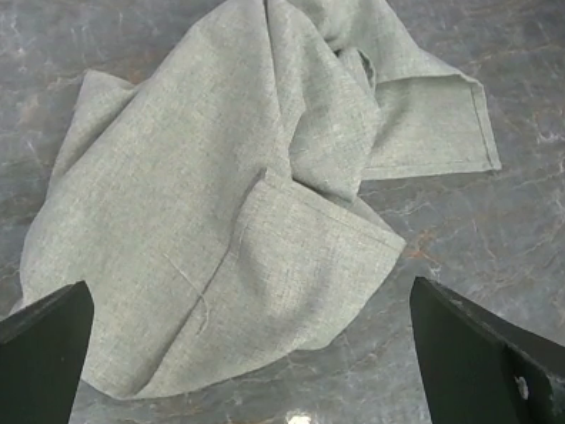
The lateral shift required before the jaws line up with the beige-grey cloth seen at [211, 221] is 0.03 m left.
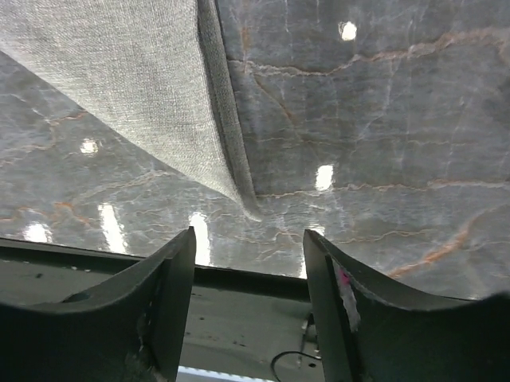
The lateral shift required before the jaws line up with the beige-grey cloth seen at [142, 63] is 0.05 m left.
